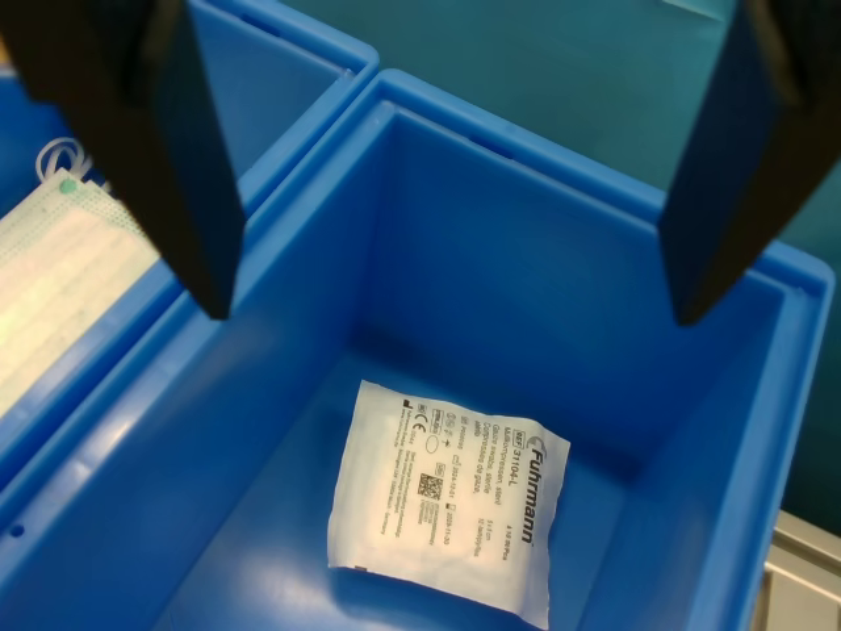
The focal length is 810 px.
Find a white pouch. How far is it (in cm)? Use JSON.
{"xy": [448, 489], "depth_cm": 28.2}
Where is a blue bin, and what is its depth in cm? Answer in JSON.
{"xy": [442, 255], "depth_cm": 29.8}
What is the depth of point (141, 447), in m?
0.19
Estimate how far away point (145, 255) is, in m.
0.34
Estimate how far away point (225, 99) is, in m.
0.30
